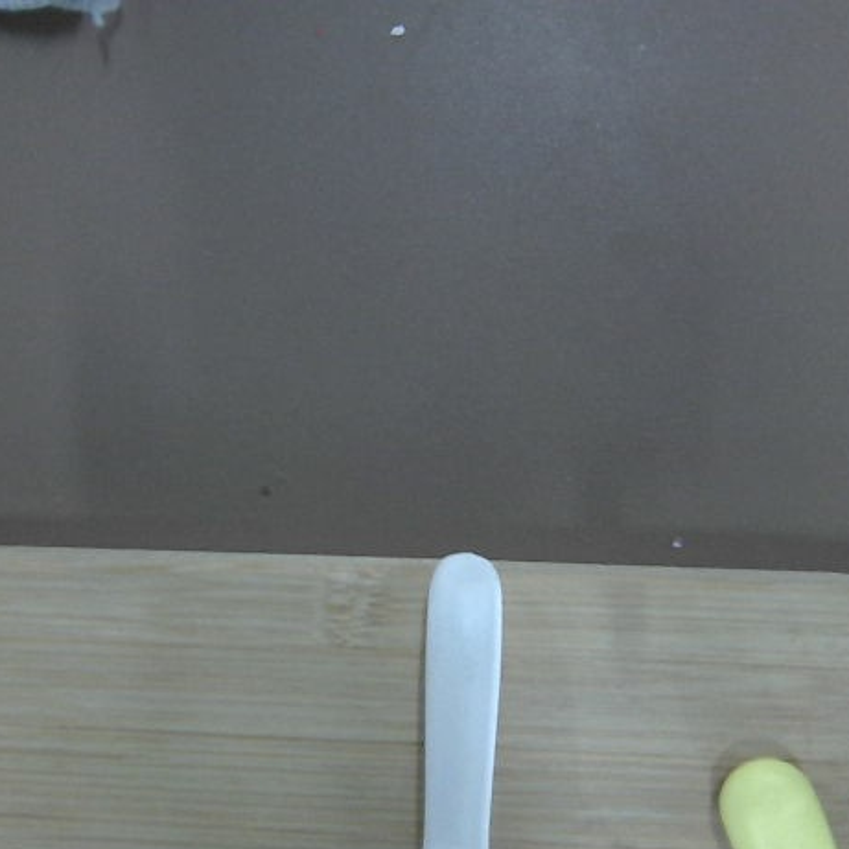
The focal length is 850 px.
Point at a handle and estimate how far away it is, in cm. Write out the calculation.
Pixel: (465, 617)
Endpoints: (426, 717), (496, 719)
Span in pixels = √((496 - 426)² + (719 - 717)²) = 70 px
Physical span ≈ 1.6 cm
Distance from the camera = focal length · physical span / span in pixels = 850 · 1.6 / 70 = 19.4 cm
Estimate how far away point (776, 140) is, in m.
0.215
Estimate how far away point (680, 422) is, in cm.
21.7
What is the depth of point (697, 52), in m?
0.216
